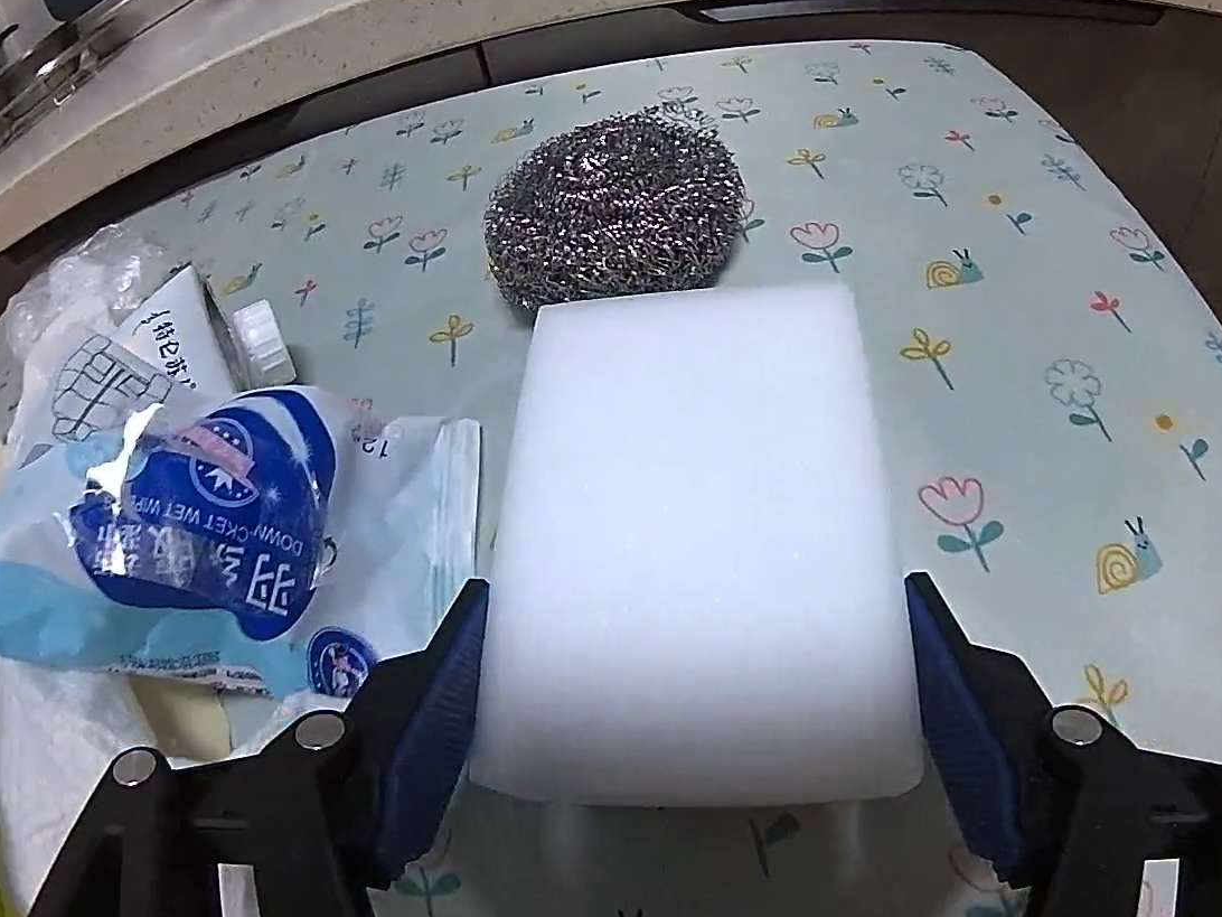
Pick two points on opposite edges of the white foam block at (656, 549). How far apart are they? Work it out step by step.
True size ≈ 6.6 cm
Edge pixels: (494, 554), (892, 542)
Size in the image = sqrt((892 - 494)^2 + (554 - 542)^2) = 398 px
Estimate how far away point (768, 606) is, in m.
0.103
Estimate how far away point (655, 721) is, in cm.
9.5
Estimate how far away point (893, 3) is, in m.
0.303
